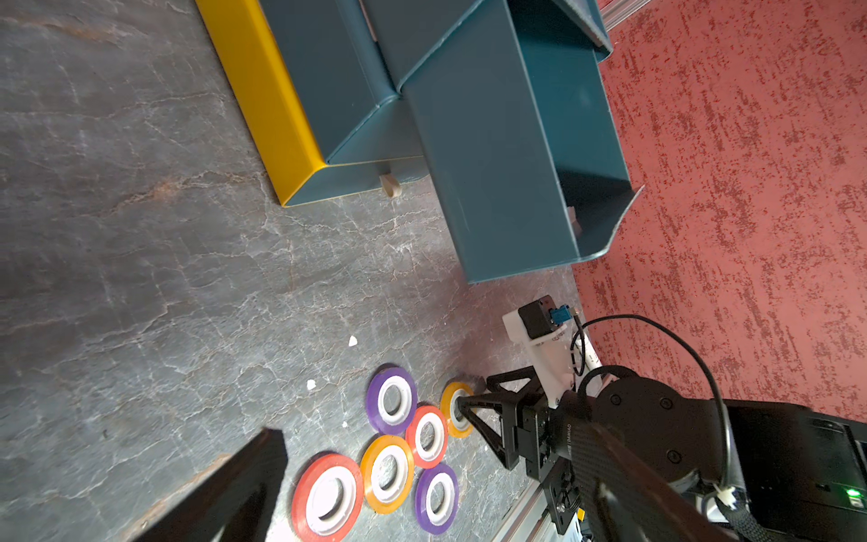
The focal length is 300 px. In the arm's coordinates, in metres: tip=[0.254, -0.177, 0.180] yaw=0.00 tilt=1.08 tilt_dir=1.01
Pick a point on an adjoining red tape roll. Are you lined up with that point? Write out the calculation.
Adjoining red tape roll: at (317, 525)
Spot straight below the gripper: (254, 417)
Gap right in the image ≈ 0.053 m
Gap up in the image ≈ -0.068 m
Image right, in the arm's axes = (cos(yaw), sin(yaw)) = (cos(0.00), sin(0.00)) = (1.000, 0.000)
Image up, in the arm's axes = (-sin(yaw), cos(yaw)) = (0.000, 1.000)
Move = gap right × image right + gap up × image up = 0.053 × (1.000, 0.000) + (-0.068) × (0.000, 1.000) = (0.053, -0.068) m
Goal = tip + move = (0.254, -0.177) + (0.053, -0.068) = (0.307, -0.245) m
Length of the move = √(0.053² + (-0.068)²) = 0.086 m
Lined up (within 0.02 m)? 0.086 ≥ 0.02, so no
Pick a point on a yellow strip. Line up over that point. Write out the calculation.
Yellow strip: at (236, 23)
Spot straight below the gripper: (254, 417)
Gap right in the image ≈ -0.075 m
Gap up in the image ≈ 0.243 m
Image right, in the arm's axes = (cos(yaw), sin(yaw)) = (cos(0.00), sin(0.00)) = (1.000, 0.000)
Image up, in the arm's axes = (-sin(yaw), cos(yaw)) = (0.000, 1.000)
Move = gap right × image right + gap up × image up = -0.075 × (1.000, 0.000) + 0.243 × (0.000, 1.000) = (-0.075, 0.243) m
Goal = tip + move = (0.254, -0.177) + (-0.075, 0.243) = (0.179, 0.066) m
Length of the move = √((-0.075)² + 0.243²) = 0.254 m
Lined up already (within 0.02 m)? 0.254 ≥ 0.02, so no
